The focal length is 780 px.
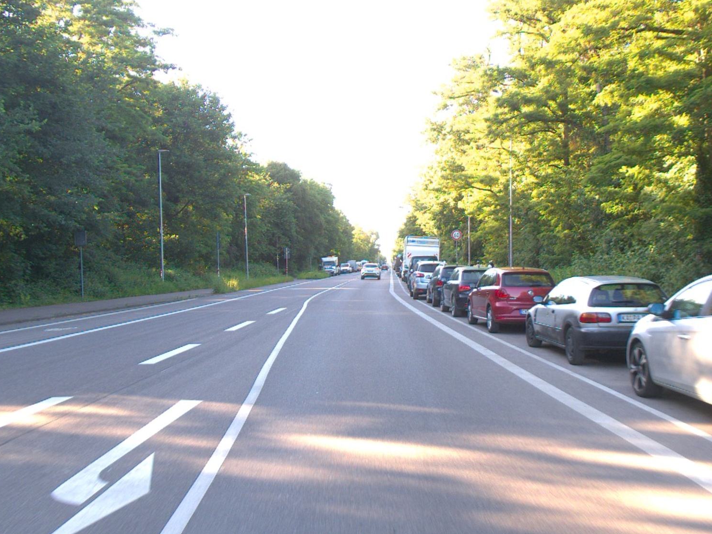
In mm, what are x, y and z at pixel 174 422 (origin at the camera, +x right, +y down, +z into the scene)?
(-1774, 1447, 7597)

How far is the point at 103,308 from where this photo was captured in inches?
1208

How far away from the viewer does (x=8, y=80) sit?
1167 inches

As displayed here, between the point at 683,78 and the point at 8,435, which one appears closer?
the point at 8,435

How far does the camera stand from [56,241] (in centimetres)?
3533

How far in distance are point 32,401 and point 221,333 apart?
26.9ft

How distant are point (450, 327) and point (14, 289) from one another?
65.4 ft

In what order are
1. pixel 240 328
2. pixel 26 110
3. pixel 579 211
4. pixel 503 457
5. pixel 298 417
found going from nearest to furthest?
pixel 503 457, pixel 298 417, pixel 240 328, pixel 26 110, pixel 579 211

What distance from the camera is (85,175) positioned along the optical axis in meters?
33.7

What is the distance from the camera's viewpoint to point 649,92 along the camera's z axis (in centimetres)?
1946

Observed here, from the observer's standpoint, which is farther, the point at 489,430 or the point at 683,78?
the point at 683,78

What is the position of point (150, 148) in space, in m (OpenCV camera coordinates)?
(-15.21, -8.37, 57.68)

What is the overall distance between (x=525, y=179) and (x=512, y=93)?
10.5 m

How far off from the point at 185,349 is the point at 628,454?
9.22m

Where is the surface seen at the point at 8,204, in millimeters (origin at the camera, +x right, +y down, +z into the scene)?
(-13355, -2277, 29914)

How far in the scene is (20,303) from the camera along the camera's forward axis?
1224 inches

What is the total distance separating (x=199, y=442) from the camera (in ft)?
22.1

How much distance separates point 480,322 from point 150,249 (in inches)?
1599

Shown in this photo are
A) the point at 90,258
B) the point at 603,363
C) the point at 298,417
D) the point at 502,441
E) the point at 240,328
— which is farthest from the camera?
the point at 90,258

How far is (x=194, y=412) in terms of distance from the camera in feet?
26.3

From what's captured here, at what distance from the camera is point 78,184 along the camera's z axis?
1315 inches

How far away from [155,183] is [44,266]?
1812 centimetres
